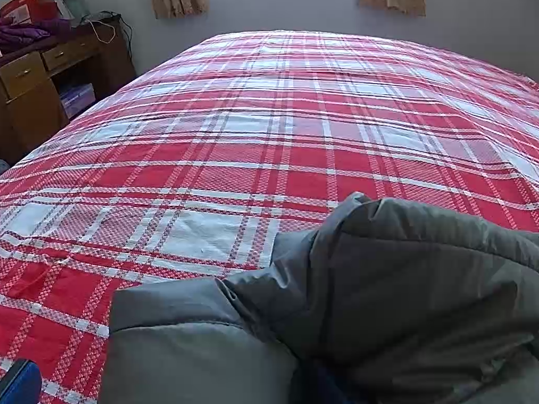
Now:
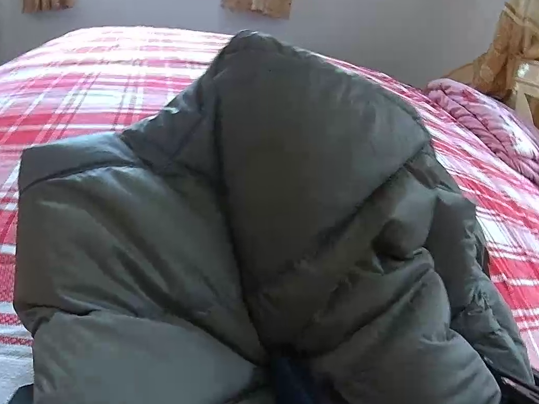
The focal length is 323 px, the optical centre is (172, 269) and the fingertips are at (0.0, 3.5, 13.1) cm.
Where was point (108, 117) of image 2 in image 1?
[254, 150]
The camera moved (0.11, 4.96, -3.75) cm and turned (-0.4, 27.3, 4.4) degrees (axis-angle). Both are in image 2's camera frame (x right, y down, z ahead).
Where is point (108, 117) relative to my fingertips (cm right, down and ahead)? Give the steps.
Same point in image 1: (254, 150)
Lens distortion: too large to triangulate
Depth ≈ 28.8 cm
Right of the camera ≈ -6.3 cm
Down from the camera ≈ -15.0 cm
From the fingertips = (right, down, depth) - fingertips = (-6.3, -15.0, 28.8) - (0.0, 3.5, 13.1) = (-6.3, -18.5, 15.7) cm
Between the fingers? no
